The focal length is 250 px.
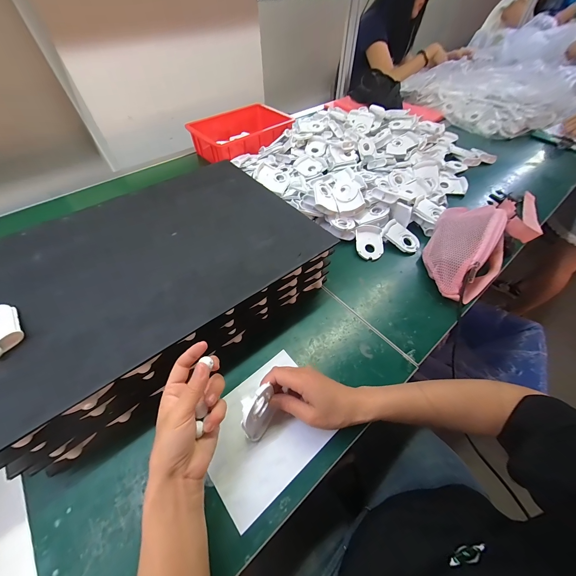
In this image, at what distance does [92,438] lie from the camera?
12.89 inches

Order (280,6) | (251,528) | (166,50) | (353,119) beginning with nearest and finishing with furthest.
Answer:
(251,528) < (353,119) < (166,50) < (280,6)

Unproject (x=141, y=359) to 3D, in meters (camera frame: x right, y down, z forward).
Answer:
(-0.167, 0.082, 0.286)

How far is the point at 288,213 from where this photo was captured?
0.454 m

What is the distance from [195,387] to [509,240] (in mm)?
628

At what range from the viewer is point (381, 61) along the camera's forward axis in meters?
1.115

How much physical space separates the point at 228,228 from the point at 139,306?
181 mm

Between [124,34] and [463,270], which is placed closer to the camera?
[463,270]

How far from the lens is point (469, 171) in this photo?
74.8 cm

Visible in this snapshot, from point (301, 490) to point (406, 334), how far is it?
0.908 ft

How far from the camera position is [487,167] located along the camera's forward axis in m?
0.736

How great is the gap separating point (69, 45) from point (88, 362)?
3.365 feet

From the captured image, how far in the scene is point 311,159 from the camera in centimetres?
68.8

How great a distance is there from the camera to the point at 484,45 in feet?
4.000

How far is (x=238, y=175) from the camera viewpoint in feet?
1.745

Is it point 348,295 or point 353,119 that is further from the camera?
point 353,119

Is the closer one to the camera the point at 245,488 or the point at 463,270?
the point at 245,488

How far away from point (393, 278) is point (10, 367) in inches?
22.55

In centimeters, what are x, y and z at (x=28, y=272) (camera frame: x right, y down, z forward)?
(-38.2, -2.3, 36.9)

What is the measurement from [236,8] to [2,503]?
141.2cm

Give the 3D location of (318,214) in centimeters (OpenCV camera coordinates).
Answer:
(6.9, -16.4, 56.2)

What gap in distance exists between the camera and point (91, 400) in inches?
10.81

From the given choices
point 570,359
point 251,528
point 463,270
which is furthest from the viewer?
point 570,359
